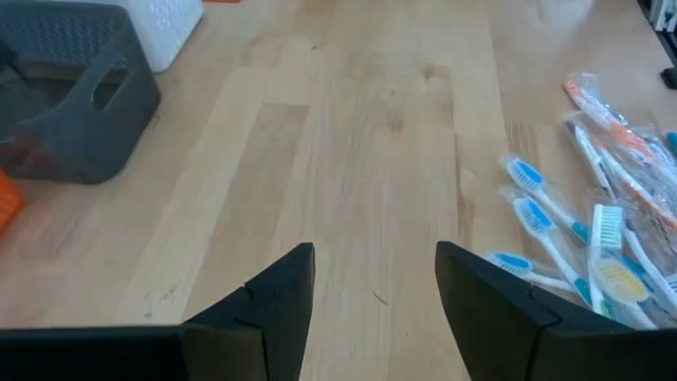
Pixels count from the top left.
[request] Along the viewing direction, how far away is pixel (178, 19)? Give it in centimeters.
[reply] 36.8cm
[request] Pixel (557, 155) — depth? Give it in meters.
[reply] 0.298m
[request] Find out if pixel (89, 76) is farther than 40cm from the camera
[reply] no
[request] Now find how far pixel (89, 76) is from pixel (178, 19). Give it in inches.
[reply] 6.4in
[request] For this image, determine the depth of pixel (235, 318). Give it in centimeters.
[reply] 6.1cm
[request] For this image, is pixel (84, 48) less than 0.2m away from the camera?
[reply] no
